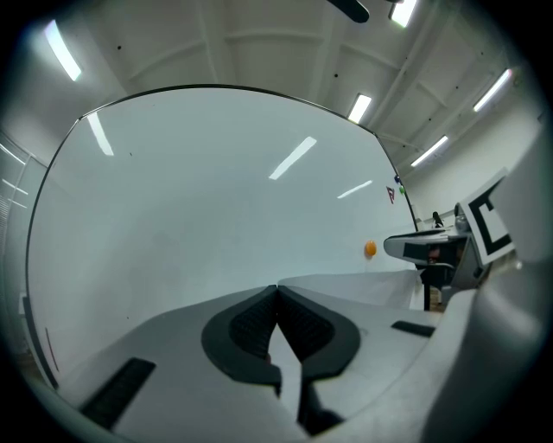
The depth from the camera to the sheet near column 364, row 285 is nineteen centimetres.
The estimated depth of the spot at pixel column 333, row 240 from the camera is twenty centimetres.
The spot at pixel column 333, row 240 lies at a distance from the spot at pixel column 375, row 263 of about twelve centimetres.
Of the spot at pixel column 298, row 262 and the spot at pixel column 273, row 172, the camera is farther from the spot at pixel column 273, row 172.
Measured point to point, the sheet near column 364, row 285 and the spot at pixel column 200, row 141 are thirty-eight centimetres apart.
